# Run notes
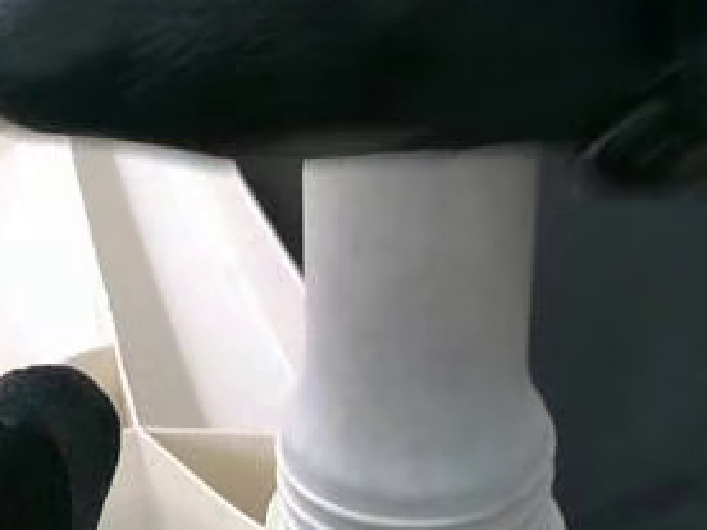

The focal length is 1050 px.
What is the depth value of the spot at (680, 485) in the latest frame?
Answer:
Around 24.9 cm.
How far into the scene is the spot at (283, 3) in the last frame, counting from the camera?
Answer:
Around 9.1 cm.
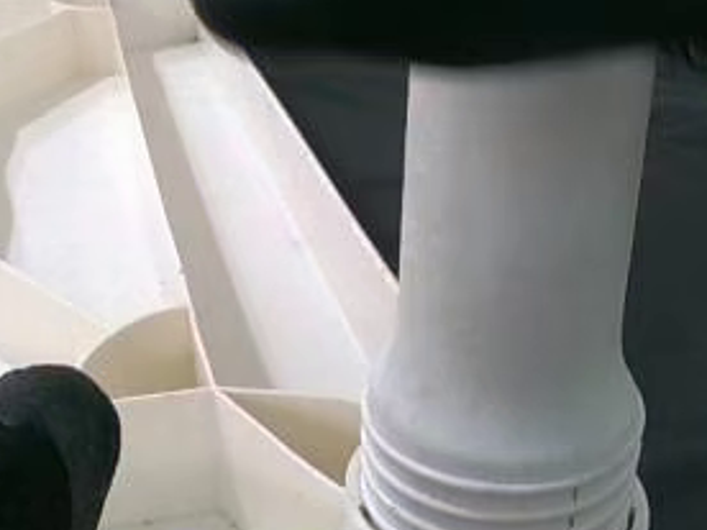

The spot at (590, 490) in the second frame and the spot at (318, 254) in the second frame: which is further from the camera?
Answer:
The spot at (318, 254) in the second frame.
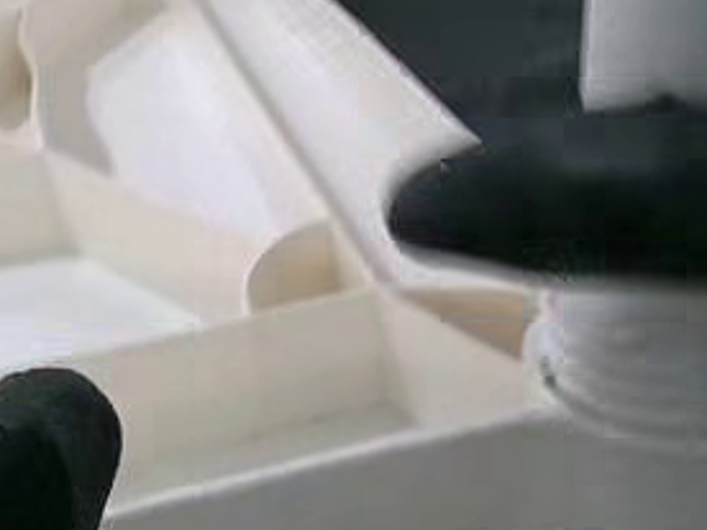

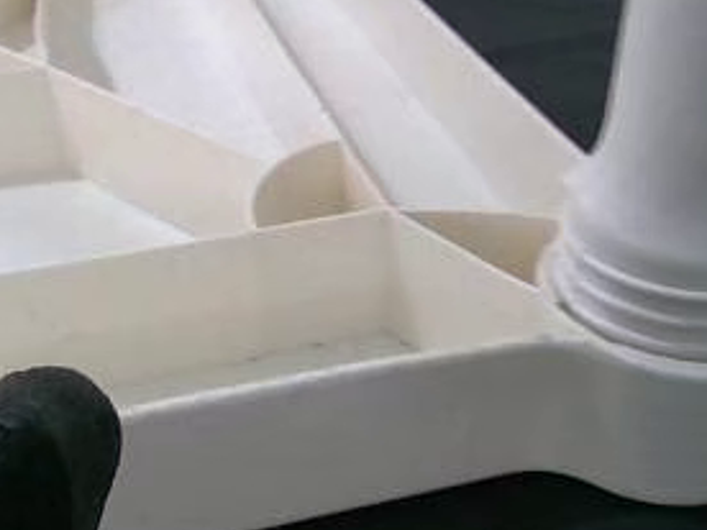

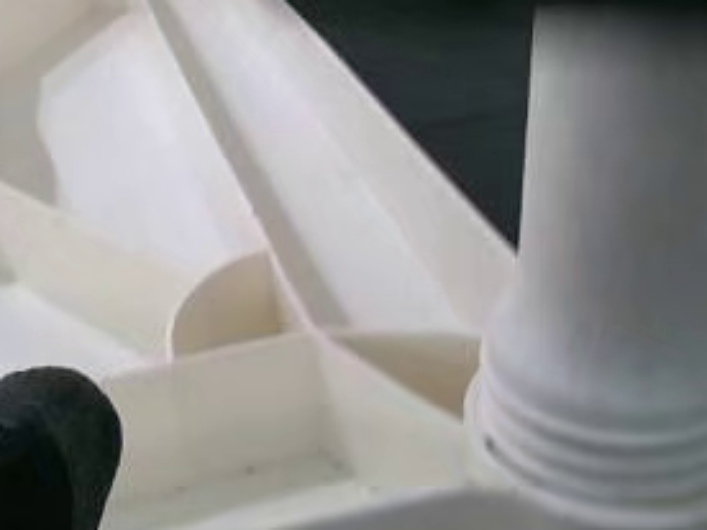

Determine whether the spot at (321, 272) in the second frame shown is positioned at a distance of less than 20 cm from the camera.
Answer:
No.
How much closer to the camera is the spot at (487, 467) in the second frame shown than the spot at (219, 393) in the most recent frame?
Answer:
4.0 cm.
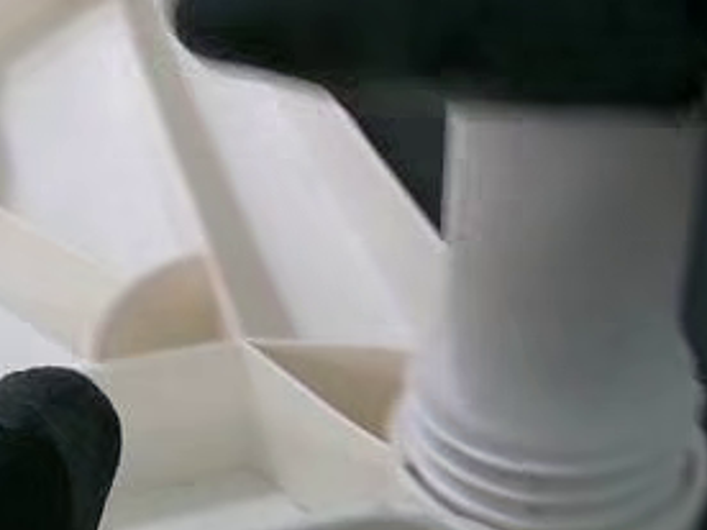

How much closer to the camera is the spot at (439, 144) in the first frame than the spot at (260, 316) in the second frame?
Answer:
19.9 cm.
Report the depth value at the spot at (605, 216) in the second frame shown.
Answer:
Around 15.3 cm.
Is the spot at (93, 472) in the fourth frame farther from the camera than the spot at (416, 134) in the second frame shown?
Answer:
No.
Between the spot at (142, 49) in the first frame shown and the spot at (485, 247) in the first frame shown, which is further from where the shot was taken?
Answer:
The spot at (485, 247) in the first frame shown.
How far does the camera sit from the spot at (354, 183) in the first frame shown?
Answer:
Around 14.8 cm.
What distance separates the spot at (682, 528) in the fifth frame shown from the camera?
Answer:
Around 17.2 cm.
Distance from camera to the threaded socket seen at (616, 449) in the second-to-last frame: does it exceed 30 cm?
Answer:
No.
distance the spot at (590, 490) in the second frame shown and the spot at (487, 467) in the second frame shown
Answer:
Around 1.8 cm.
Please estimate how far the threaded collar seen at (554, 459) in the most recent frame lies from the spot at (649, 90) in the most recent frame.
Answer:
Around 7.0 cm.
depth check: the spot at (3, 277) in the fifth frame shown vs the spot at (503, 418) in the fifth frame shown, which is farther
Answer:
The spot at (3, 277) in the fifth frame shown.
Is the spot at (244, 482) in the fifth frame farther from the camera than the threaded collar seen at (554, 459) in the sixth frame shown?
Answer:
Yes.
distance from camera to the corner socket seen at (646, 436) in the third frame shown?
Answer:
Around 19.2 cm.
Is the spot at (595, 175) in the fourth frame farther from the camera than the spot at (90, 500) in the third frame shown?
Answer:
Yes.
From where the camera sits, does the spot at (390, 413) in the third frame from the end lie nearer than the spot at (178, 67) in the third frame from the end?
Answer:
Yes.
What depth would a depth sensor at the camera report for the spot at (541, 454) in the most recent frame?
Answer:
Around 16.6 cm.
